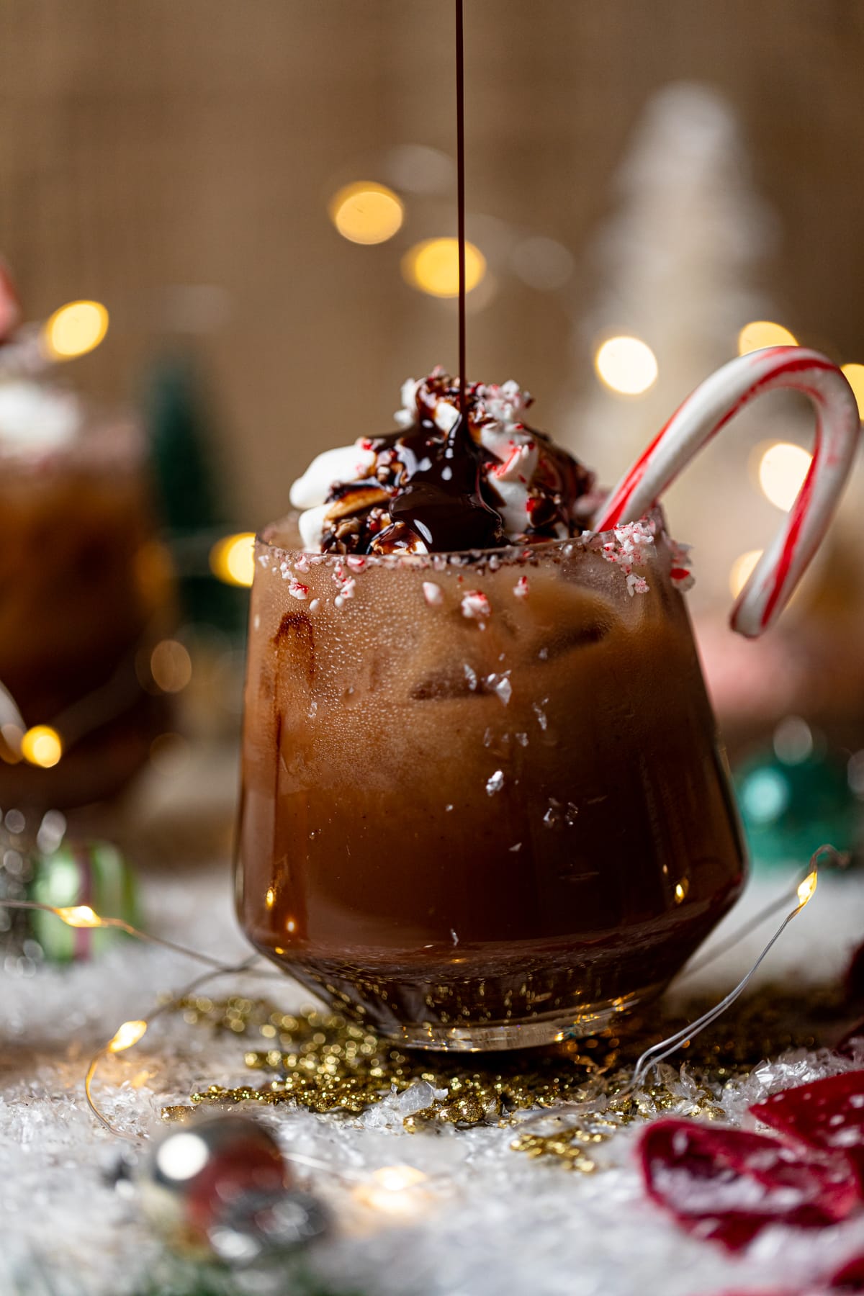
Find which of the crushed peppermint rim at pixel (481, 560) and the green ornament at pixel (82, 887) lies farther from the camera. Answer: the green ornament
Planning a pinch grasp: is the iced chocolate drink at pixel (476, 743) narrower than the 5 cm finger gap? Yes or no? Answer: no
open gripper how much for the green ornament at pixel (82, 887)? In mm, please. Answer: approx. 29 mm
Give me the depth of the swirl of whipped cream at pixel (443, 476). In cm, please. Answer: approx. 37.7 cm
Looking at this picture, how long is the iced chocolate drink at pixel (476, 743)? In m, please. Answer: approx. 0.118 m
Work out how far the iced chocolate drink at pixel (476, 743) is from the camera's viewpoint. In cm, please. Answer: approx. 36.5 cm
